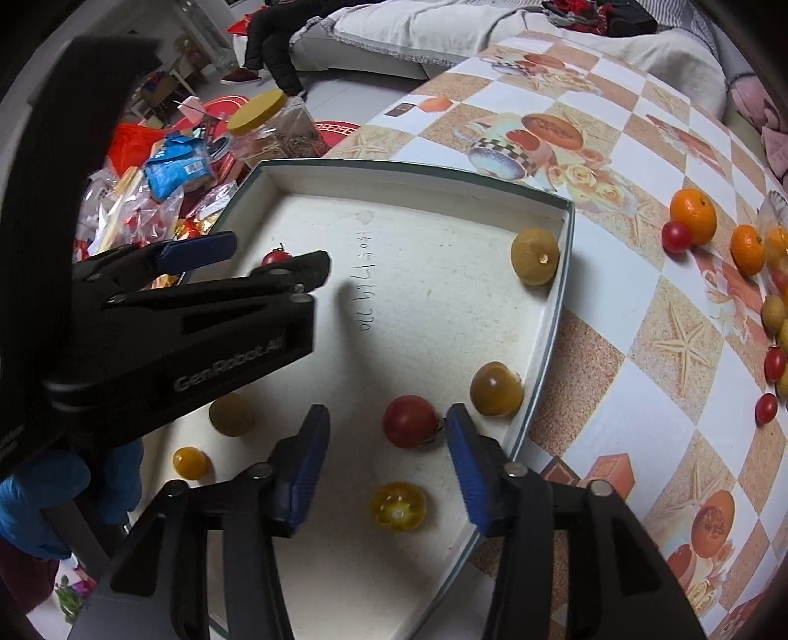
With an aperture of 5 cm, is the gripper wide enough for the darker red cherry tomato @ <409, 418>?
Yes
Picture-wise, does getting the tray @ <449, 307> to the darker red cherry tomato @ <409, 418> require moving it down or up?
Down
